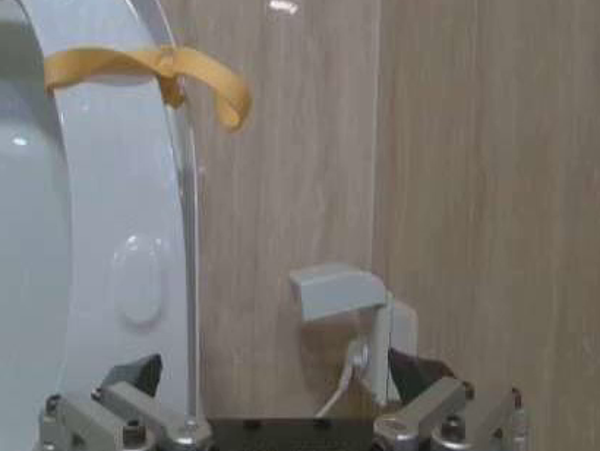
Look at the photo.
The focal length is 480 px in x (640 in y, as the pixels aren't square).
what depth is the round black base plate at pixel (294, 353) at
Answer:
No round black base plate visible.
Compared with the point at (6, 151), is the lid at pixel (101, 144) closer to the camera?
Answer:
Yes.
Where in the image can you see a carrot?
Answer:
No carrot visible.
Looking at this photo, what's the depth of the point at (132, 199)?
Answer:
About 31.9 cm.
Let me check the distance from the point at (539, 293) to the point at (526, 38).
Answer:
About 19.8 cm.
